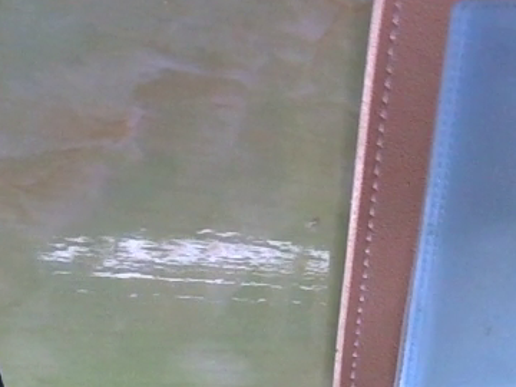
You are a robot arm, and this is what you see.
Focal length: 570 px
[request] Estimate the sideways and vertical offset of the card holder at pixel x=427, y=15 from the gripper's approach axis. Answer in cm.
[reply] Right by 2.8 cm, up by 4.8 cm
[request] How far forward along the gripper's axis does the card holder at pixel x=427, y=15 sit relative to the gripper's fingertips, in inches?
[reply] 1.5 in
